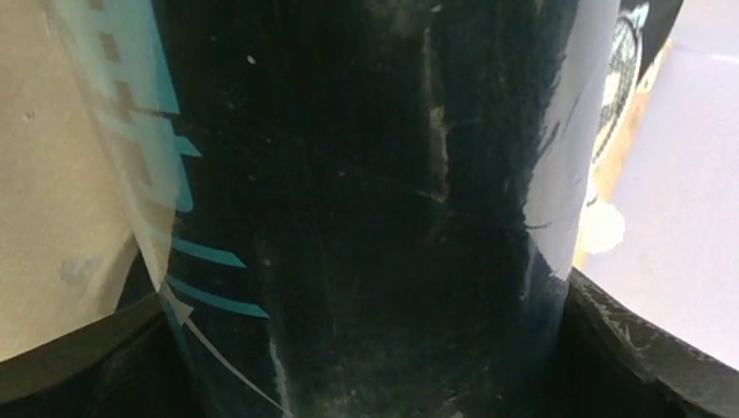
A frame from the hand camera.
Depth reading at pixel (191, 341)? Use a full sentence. The estimated depth of pixel (191, 341) from the camera is 9.5 centimeters.
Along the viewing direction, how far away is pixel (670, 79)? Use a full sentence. The depth of pixel (670, 79) is 96.5 centimeters.
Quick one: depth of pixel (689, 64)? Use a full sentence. Measured from the camera, pixel (689, 64) is 95.8 centimeters away.
